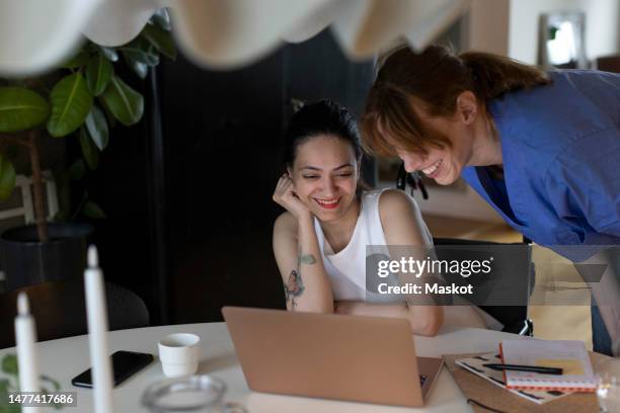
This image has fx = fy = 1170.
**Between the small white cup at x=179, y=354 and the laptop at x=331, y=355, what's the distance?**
approx. 0.26 metres

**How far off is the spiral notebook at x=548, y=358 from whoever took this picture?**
approx. 1.82 metres

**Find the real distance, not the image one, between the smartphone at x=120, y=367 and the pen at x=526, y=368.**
approx. 0.63 metres

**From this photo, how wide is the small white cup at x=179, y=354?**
approx. 0.06 metres

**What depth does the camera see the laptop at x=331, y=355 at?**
approx. 1.67 metres

